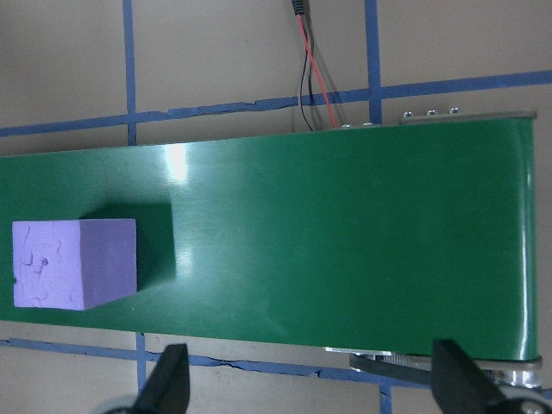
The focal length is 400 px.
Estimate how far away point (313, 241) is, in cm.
28.0
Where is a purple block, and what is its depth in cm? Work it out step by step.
Position in the image: (75, 263)
Edge pixels: (73, 220), (75, 311)
Size in pixels = √((75 − 73)² + (311 − 220)²) = 91 px
Physical size ≈ 6.3 cm
Depth = focal length × physical size / size in pixels = 400 × 6.3 / 91 = 27.7 cm
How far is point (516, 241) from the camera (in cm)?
24.5
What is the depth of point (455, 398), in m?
0.126
